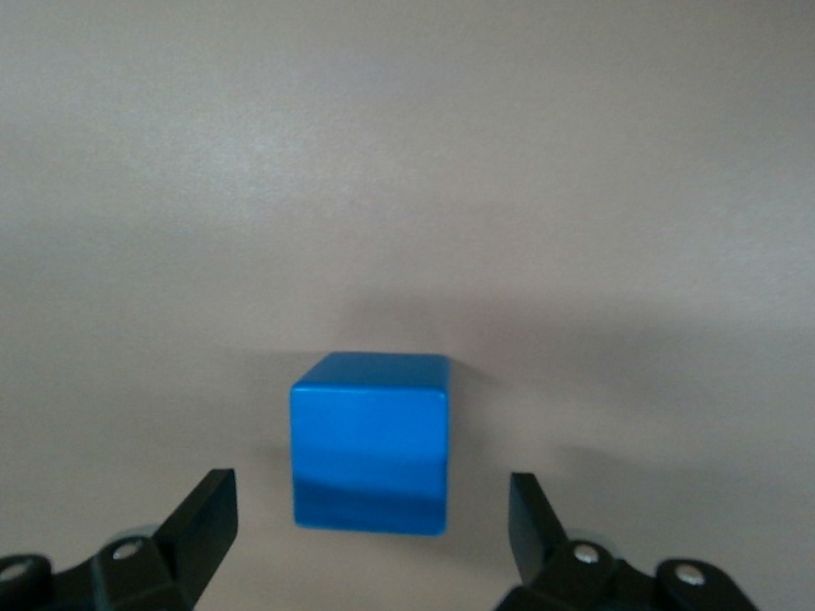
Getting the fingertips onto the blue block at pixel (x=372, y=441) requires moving 0.0 inches to the left, 0.8 inches up and 0.5 inches back.
